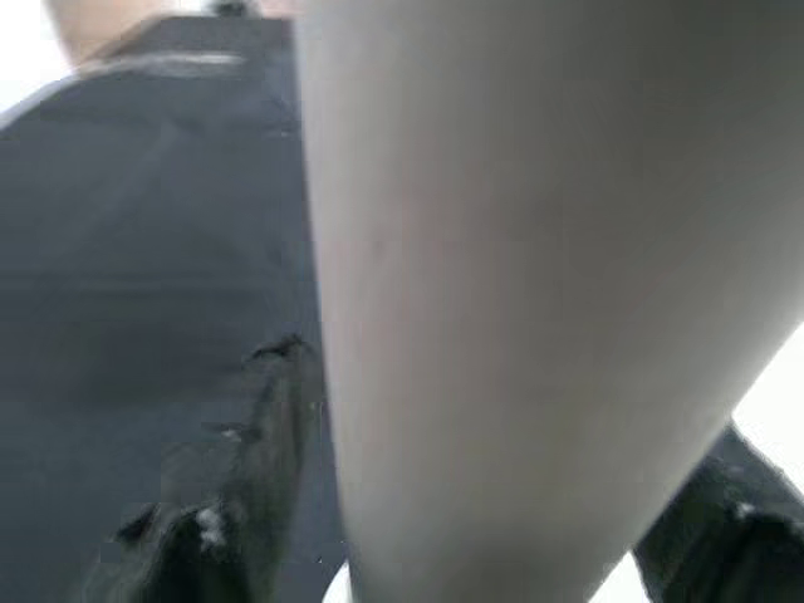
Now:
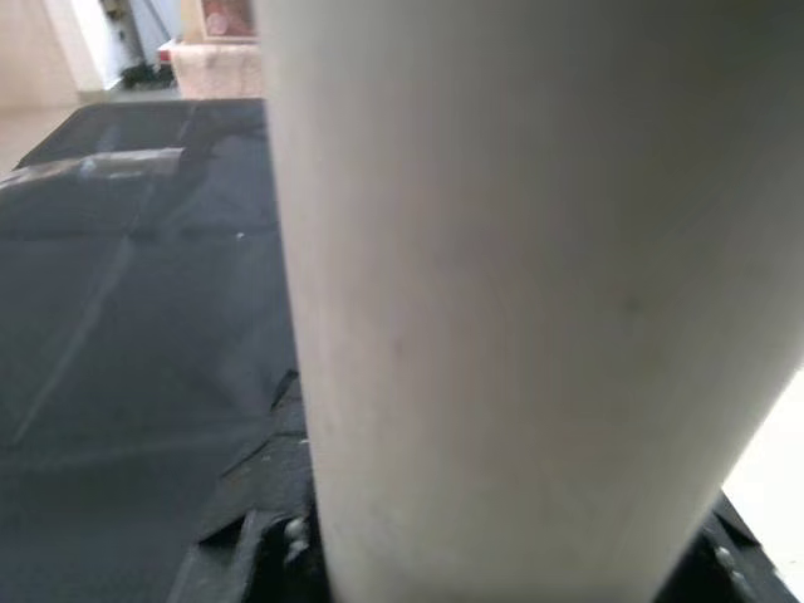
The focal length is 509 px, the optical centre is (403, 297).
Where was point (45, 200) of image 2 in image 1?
[112, 88]
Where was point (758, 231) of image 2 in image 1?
out of view
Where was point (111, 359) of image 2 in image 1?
[144, 218]
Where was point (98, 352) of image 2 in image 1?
[134, 211]
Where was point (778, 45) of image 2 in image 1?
out of view
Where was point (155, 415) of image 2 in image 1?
[172, 265]
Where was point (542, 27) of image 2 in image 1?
out of view
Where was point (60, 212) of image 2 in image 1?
[123, 99]
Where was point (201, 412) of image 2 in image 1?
[213, 268]
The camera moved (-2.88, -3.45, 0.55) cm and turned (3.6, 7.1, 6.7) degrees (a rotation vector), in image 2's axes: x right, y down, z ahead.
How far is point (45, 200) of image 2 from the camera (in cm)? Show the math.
Match in image 1: (112, 88)
Lens distortion: small
Without the rotation = (112, 88) rotated by (-3.6, -7.1, -6.7) degrees = (7, 149)
Shift in y = 149 - 200 = -51 px
Pixels from centre = 149 - 297 = -148 px
Depth = (focal length * move down - pixels from centre * move ahead) / shift = (509 * (-3.45) - (-148) * 0.55) / (-51) = (-1756.05 - (-81.4)) / (-51) = -1674.65 / (-51) = 32.8 cm
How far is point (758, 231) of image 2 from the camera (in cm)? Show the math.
Match in image 1: out of view, so can't triangulate
Depth by eye: about 3.9 cm
